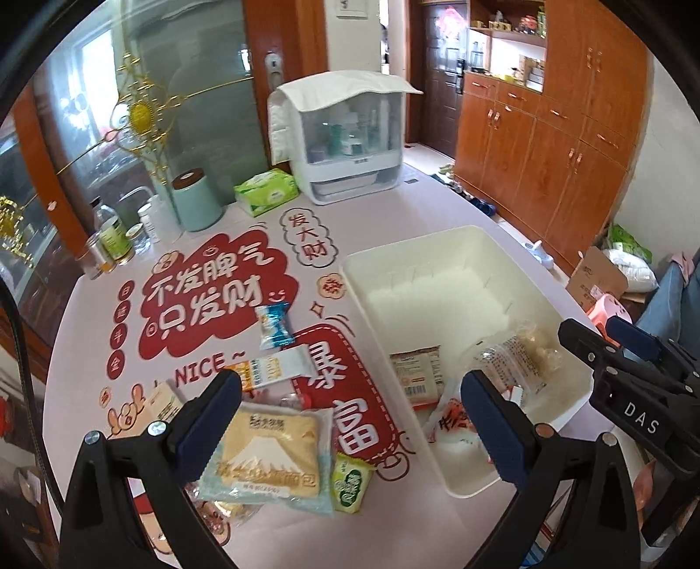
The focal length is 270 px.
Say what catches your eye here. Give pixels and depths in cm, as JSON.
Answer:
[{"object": "blue candy packet", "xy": [274, 326], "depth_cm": 35.4}, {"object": "small green packet", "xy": [350, 482], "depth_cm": 22.8}, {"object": "orange-and-white packet", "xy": [276, 370], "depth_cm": 31.4}, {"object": "white bin", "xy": [438, 245], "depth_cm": 38.2}, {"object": "green tissue pack", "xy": [267, 191], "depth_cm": 55.0}, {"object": "white storage cabinet", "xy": [346, 140], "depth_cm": 49.3}]

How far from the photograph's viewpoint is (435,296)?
1.299 ft

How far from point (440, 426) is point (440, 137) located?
309.1cm

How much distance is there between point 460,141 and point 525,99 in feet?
2.42

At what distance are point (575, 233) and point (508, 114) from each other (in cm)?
88.1

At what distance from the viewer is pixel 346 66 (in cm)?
48.6

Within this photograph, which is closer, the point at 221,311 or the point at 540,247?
the point at 221,311

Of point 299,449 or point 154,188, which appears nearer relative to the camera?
point 299,449

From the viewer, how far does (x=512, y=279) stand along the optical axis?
1.100 feet

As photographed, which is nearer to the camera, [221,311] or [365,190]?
[221,311]

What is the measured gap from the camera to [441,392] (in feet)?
0.94

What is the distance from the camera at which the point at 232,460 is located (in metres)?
0.22

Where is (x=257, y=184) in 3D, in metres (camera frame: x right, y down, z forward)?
(-0.204, -0.253, 0.545)

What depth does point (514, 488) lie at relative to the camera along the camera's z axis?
21.0cm

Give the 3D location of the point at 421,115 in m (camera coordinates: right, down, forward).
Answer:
(0.856, -2.121, 2.563)

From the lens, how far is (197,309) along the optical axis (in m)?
0.40

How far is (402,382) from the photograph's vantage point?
30.1 centimetres

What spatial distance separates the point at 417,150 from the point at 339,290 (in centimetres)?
287.3
